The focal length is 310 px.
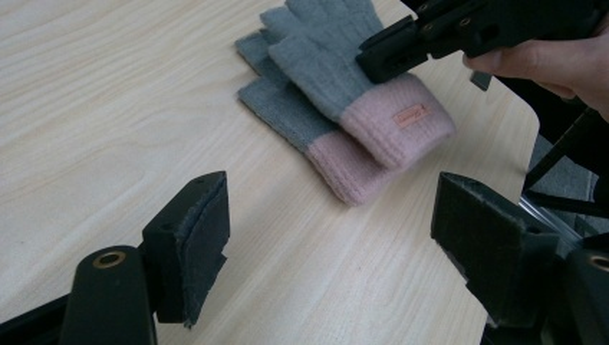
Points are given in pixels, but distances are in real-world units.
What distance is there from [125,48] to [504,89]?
0.37 m

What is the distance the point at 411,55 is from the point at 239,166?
0.421 feet

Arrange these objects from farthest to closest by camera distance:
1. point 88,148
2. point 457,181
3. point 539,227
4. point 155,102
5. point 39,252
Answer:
point 155,102 > point 88,148 > point 39,252 > point 457,181 > point 539,227

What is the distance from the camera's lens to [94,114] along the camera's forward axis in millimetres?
186

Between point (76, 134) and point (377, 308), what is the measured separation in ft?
0.67

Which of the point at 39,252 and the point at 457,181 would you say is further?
the point at 39,252

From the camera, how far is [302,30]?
219 millimetres

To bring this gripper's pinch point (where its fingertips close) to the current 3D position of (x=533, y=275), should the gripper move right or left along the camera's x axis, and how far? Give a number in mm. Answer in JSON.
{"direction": "right", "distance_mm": 41}

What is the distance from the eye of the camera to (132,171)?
179mm

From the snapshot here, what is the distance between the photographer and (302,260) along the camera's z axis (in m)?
0.19

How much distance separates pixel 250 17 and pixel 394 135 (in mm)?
168

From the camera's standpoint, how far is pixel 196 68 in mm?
224

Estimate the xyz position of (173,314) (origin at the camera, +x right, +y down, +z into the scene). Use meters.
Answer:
(-0.031, 0.033, 0.072)

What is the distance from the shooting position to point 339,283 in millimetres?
189

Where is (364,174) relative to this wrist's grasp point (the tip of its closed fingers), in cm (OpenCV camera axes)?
(3.0, -0.6, 9.5)

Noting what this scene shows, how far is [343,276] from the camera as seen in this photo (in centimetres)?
19.2

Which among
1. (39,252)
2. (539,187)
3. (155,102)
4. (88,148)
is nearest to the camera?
(39,252)

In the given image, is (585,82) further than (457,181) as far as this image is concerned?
Yes

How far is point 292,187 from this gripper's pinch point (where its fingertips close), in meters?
0.10

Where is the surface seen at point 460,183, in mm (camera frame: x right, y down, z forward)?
(45, 3, 90)

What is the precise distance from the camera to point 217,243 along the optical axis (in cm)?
9.1

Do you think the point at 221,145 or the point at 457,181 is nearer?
the point at 457,181

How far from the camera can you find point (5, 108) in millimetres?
171

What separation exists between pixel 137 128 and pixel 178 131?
0.079 ft

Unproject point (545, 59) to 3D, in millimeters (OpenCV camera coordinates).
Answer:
(126, -59, 162)

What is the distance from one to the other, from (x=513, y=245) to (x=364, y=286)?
5.36 inches

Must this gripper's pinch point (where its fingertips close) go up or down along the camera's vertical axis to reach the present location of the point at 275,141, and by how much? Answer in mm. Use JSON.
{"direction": "up", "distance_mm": 29}
